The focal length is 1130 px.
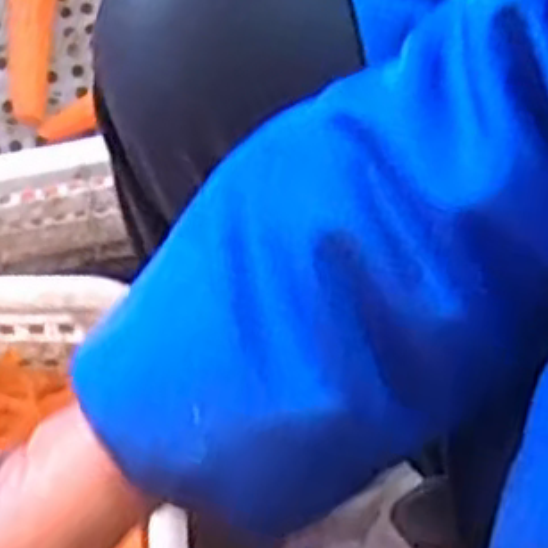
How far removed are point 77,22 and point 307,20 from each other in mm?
595

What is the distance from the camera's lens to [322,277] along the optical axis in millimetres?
389

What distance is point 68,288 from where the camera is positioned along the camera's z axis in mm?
621

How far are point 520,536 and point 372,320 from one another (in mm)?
81

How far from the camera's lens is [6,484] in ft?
1.401

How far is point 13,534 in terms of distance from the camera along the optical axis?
15.89 inches

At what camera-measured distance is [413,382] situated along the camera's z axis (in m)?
0.393

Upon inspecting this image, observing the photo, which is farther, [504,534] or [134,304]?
[134,304]

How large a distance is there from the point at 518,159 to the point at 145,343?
0.141m

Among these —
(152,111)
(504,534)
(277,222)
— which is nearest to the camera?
(504,534)

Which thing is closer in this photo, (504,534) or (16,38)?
(504,534)

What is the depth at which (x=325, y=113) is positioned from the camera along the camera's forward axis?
38.7 centimetres

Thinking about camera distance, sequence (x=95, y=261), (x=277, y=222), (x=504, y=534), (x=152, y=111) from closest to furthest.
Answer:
1. (x=504, y=534)
2. (x=277, y=222)
3. (x=152, y=111)
4. (x=95, y=261)

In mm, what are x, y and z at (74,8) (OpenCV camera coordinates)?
(-184, -246, 1018)

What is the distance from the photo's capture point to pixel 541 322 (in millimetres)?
384

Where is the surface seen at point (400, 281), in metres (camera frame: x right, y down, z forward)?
(0.041, 0.002, 0.382)

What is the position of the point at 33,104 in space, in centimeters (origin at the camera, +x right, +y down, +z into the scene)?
(-21.2, -14.9, 97.7)

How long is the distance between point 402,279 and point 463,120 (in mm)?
55

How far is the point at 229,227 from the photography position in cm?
39.9

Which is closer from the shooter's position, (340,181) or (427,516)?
(340,181)

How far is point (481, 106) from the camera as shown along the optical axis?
0.366 m

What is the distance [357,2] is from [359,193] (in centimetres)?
12.3
